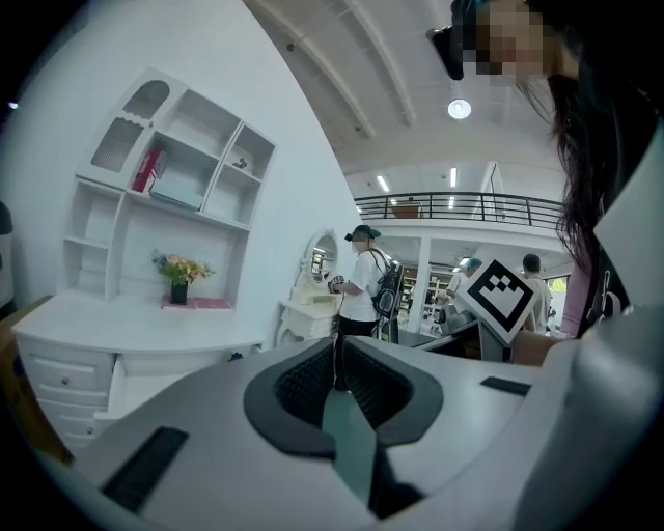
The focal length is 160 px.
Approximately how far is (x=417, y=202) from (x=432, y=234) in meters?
1.22

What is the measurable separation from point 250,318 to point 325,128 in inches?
240.11

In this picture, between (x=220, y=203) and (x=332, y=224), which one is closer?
(x=220, y=203)

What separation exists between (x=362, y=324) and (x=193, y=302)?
121.9cm

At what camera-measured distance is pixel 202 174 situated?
757mm

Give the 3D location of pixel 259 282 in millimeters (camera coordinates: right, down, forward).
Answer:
(-641, 163, 1262)

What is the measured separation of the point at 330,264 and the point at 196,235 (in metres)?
1.51

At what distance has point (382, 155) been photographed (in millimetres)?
4548

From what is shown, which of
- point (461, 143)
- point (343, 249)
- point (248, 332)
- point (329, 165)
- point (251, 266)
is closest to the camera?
point (248, 332)

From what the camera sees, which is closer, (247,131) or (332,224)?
(247,131)

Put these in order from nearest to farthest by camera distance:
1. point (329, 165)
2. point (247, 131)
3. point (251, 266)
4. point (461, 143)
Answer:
point (247, 131) → point (251, 266) → point (329, 165) → point (461, 143)

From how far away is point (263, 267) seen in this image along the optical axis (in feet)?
4.17

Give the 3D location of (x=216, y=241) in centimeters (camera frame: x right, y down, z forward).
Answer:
(-81.1, -15.5, 92.0)

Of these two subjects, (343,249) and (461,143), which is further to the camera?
(461,143)

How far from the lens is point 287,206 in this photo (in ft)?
4.58

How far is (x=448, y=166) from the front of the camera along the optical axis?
12.833ft

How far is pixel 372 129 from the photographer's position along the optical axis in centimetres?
426.2

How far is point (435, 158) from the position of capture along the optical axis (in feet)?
13.09

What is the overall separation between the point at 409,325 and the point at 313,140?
4462mm

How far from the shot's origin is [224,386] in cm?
4.8

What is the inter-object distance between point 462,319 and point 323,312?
4.418 ft

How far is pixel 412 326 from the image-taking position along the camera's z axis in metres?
3.79

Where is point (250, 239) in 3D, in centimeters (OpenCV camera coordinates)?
(-53.1, -15.6, 91.3)
